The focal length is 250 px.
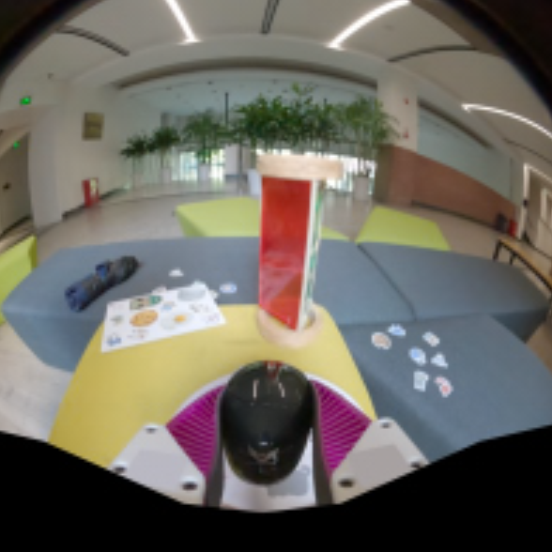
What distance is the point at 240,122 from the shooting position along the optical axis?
3.257 meters

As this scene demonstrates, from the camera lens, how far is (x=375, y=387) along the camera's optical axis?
0.346 metres

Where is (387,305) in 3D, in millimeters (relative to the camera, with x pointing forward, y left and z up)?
(543, -266, -67)

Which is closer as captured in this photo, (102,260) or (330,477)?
(330,477)

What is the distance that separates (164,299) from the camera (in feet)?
1.406

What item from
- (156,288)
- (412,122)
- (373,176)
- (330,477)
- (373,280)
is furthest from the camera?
(373,176)

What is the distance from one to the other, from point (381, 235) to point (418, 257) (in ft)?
0.770

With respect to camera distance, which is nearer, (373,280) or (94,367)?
(94,367)

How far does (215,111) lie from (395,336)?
7088mm

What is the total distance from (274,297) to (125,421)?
0.259 metres

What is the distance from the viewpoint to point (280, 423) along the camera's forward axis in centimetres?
10.1

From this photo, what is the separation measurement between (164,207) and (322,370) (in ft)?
11.291

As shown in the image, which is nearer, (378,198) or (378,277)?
(378,277)

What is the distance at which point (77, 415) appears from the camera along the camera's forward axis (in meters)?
0.191

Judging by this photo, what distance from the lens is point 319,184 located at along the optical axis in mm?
247

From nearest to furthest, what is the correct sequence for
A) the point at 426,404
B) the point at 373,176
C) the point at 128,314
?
the point at 426,404, the point at 128,314, the point at 373,176

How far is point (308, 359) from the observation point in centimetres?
32.6

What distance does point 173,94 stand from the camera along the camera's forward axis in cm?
499.3

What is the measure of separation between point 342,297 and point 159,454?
0.539m

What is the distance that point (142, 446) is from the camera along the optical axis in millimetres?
69

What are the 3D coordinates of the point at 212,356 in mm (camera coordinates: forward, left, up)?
(317, 86, -109)

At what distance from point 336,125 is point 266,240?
4033 millimetres

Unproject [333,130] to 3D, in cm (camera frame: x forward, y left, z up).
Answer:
(342.6, -96.3, 236.4)
